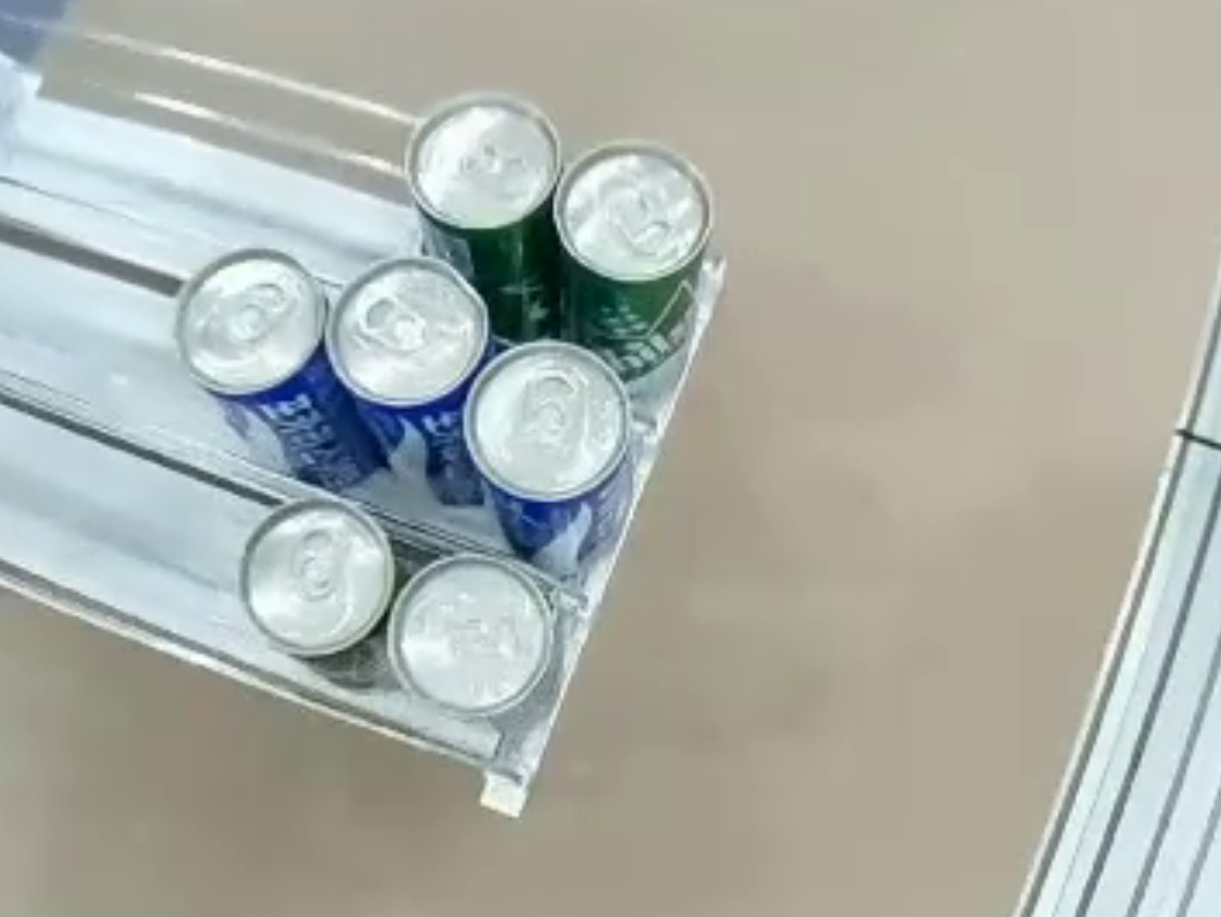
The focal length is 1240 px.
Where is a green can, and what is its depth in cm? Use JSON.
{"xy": [627, 198], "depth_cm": 39.2}
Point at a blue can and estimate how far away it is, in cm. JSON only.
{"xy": [544, 416], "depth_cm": 38.1}
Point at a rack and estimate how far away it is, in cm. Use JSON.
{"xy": [22, 427], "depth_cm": 51.0}
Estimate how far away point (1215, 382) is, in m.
0.690
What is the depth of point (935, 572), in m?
0.526
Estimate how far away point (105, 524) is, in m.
0.505
